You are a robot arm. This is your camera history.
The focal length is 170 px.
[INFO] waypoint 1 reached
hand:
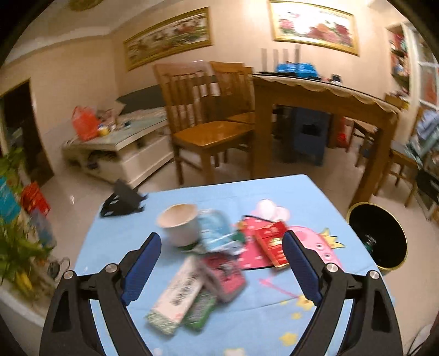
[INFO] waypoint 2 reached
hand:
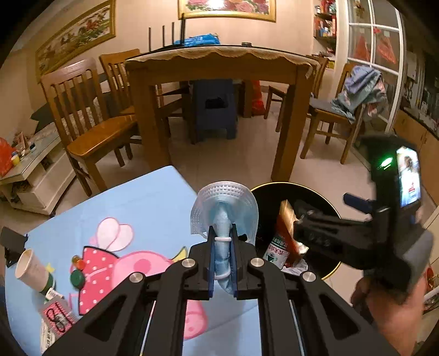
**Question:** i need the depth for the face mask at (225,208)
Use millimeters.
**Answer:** 122 mm

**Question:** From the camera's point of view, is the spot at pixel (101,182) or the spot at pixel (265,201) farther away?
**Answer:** the spot at pixel (101,182)

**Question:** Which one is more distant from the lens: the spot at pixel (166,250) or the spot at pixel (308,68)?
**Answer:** the spot at pixel (308,68)

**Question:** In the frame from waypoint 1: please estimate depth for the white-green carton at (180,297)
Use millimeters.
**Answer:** 198 mm

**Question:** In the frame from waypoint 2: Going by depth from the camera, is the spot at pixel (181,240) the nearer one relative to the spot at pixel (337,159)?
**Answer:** yep

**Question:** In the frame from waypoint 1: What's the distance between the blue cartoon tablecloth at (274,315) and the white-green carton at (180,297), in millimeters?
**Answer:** 139 mm

